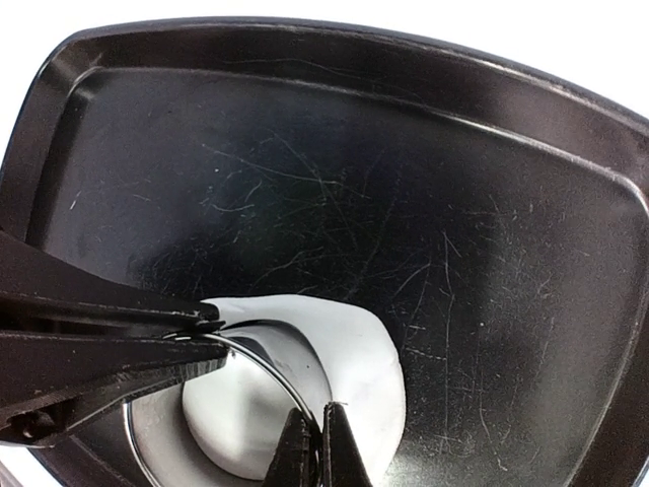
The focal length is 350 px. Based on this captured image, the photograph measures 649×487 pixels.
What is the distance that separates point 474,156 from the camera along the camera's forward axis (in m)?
0.113

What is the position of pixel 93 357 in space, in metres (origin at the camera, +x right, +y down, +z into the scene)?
(-0.052, 0.027, 0.067)

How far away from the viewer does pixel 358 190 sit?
4.78 inches

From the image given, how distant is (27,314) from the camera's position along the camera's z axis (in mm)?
64

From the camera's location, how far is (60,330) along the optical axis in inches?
2.89

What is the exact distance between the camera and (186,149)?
14.0 centimetres

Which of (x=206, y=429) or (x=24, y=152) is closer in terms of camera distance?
(x=206, y=429)

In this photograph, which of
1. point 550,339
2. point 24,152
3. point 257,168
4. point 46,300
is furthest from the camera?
point 24,152

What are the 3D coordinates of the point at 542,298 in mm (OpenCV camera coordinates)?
(79, 19, 104)

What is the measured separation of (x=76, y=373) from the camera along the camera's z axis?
0.062m

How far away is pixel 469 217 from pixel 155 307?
0.103 meters

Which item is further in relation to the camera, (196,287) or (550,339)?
(196,287)

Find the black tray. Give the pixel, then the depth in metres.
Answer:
[355,152], 0.123 metres

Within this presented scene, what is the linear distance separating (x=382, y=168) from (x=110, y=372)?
10.5 centimetres

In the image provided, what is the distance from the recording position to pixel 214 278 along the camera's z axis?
132 millimetres

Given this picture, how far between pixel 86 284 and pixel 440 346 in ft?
0.361

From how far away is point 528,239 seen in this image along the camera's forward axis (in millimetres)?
106

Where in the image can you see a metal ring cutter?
(266, 368)

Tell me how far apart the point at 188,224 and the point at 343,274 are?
67mm
